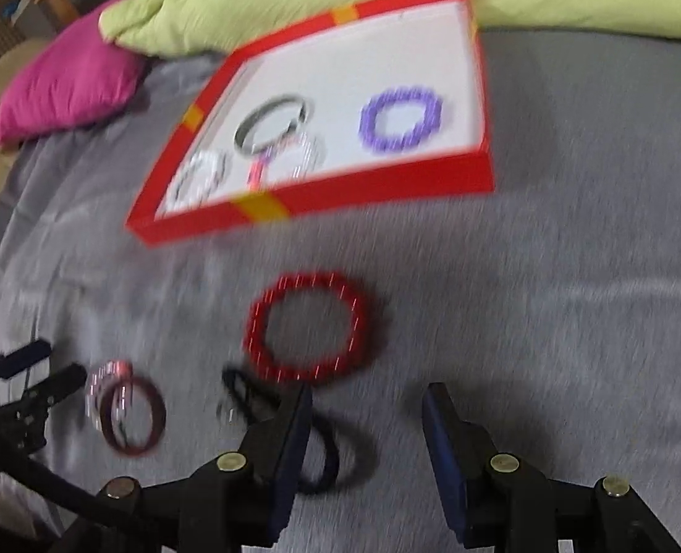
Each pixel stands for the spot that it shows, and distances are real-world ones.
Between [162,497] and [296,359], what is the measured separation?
10.5 centimetres

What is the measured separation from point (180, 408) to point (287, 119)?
22.0 centimetres

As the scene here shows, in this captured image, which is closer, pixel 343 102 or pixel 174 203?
pixel 343 102

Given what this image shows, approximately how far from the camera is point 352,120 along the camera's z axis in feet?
0.797

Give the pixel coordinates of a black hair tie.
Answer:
[319, 449]

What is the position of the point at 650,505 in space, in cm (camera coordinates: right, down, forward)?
(10.8, 8.0, 8.1)

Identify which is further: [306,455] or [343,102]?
[343,102]

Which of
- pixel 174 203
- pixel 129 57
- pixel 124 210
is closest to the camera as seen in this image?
pixel 174 203

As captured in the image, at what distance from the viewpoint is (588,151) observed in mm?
171

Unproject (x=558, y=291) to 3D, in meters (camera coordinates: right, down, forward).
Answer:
(0.090, 0.006, 0.139)

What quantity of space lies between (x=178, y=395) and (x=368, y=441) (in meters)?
0.108

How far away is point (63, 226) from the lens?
1.289 feet

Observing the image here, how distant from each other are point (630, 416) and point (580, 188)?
0.374ft

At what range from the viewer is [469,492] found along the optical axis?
0.066 metres

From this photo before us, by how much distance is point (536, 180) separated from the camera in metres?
0.173

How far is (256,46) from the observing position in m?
0.377

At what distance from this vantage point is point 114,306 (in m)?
0.249

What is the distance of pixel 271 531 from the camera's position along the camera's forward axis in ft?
0.202

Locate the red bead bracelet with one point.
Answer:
[308, 327]
